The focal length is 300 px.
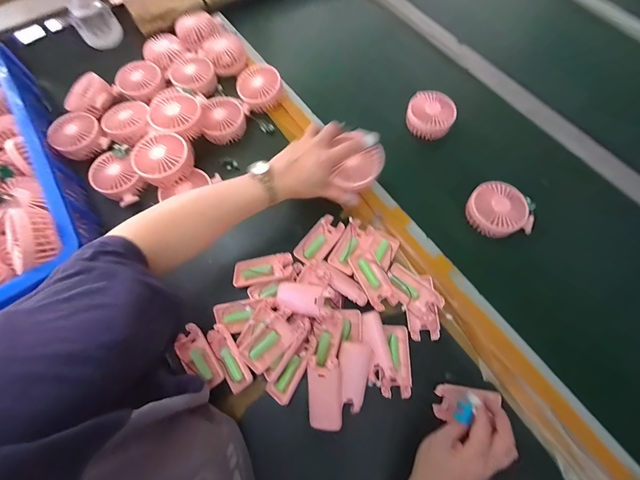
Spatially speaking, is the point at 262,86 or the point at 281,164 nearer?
the point at 281,164

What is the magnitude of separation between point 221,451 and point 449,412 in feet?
0.911

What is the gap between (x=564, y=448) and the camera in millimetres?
374

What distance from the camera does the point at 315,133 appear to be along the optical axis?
1.442ft

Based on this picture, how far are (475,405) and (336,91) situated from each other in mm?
783

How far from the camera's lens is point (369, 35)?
30.41 inches

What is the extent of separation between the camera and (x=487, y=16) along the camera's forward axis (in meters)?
0.976

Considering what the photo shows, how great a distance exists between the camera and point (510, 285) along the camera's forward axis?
64.2cm

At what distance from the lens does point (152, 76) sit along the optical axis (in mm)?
595

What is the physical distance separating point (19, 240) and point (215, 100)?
37.4 centimetres

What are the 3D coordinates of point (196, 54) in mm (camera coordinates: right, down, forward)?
(-266, -401, 642)

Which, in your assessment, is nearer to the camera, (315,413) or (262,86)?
(315,413)

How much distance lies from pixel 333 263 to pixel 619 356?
361 millimetres

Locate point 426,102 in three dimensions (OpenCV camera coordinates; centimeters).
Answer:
(20.2, -25.9, 56.1)

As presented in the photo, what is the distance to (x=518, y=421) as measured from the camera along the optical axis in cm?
42.5

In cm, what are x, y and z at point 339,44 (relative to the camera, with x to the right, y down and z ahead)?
(5.2, -52.7, 80.1)

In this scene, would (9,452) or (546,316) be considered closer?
(9,452)

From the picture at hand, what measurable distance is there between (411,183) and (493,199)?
0.870 feet

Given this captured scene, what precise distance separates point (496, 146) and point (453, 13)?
0.763 m

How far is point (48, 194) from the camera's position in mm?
430

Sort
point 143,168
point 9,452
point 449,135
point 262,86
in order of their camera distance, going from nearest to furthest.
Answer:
point 9,452, point 143,168, point 262,86, point 449,135

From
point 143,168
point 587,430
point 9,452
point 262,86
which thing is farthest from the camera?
point 262,86

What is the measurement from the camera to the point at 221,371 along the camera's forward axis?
0.417 m
